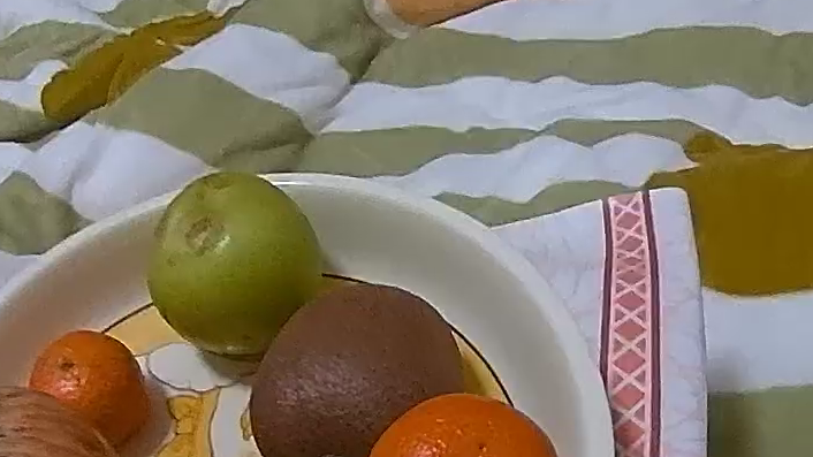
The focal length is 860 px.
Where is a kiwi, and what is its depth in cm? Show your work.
Pixel: (365, 352)
Endpoints: (255, 444), (433, 309)
Size in the image = √((433 - 255)² + (444 - 309)²) = 223 px
True size ≈ 5.7 cm
Distance from the camera = focal length × true size / size in the image = 860 × 5.7 / 223 = 22.0 cm
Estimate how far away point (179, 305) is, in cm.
23.4
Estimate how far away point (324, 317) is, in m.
0.217
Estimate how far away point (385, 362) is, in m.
0.205
